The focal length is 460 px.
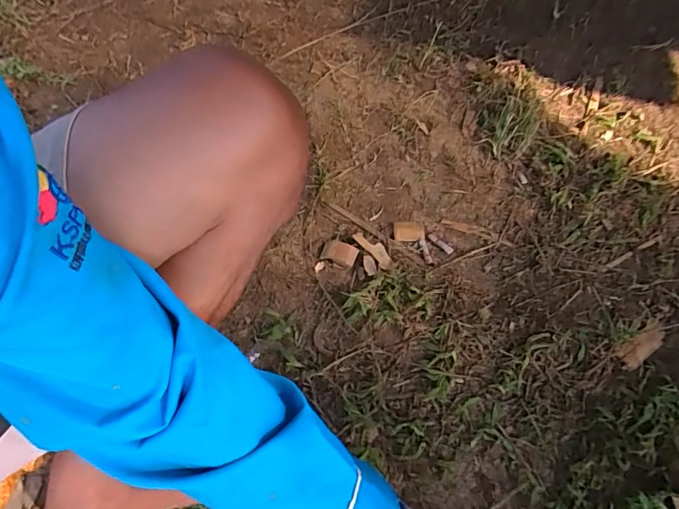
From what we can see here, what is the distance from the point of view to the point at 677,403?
1.701ft

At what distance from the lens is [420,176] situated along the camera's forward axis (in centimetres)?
69.6

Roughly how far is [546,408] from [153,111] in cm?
51.3

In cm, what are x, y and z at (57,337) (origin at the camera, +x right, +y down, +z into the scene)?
(-14.2, 4.2, 23.3)

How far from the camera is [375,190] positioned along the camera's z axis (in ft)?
2.26

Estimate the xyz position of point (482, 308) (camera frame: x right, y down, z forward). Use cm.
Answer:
(18.5, 7.0, 59.6)

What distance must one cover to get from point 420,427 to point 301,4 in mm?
778

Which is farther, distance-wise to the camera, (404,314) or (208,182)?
(404,314)

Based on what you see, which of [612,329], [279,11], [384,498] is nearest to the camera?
[384,498]

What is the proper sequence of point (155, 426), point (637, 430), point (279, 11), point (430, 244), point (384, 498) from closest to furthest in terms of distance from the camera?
point (155, 426), point (384, 498), point (637, 430), point (430, 244), point (279, 11)

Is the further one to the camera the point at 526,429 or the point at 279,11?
the point at 279,11

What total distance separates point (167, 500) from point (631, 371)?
0.53 meters

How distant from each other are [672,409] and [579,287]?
0.17 meters

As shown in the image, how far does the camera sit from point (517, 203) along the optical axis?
2.164 ft

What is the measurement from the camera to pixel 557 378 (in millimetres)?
550

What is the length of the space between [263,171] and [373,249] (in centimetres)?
35.6

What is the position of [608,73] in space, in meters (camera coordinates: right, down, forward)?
(0.437, -0.295, 0.747)

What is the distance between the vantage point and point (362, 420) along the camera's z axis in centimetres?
55.6

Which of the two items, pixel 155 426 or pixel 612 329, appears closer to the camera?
pixel 155 426

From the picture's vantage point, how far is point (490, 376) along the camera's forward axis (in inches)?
22.14

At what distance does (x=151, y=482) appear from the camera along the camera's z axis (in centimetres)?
32.0

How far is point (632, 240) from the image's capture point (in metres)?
0.62

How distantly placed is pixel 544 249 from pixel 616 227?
0.348ft
